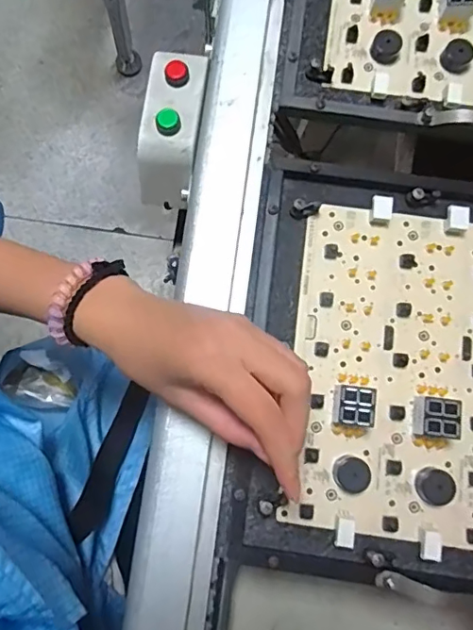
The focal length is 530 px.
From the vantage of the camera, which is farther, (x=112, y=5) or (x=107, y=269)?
(x=112, y=5)

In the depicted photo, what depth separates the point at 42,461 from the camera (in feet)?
1.296

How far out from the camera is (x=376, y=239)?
37.6cm

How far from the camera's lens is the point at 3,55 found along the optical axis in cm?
115.3

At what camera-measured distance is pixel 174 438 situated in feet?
1.114

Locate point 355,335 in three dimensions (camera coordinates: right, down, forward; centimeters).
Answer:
(8.0, 1.3, 36.7)

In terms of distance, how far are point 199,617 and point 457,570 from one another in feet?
0.539

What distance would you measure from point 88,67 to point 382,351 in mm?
1091

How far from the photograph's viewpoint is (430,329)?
0.371 meters

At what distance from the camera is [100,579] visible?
44.6 centimetres

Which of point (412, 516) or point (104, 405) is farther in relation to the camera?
point (104, 405)

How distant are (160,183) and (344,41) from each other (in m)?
0.178

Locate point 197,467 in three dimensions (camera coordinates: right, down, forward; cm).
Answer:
(-2.6, 9.6, 34.1)

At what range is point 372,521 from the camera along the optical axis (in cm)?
34.8

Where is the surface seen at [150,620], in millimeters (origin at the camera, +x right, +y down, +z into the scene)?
(-52, 181, 322)

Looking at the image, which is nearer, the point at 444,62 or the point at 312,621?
the point at 444,62

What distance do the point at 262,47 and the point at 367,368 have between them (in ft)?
0.811

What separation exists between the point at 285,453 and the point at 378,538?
119mm

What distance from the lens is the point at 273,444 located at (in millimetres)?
275

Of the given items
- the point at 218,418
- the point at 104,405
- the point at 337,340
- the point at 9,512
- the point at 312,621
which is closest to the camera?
the point at 218,418

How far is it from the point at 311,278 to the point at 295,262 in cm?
1.6

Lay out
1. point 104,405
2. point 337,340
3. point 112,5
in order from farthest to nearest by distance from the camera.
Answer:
point 112,5, point 104,405, point 337,340

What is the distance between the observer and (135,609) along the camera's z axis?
0.321 meters
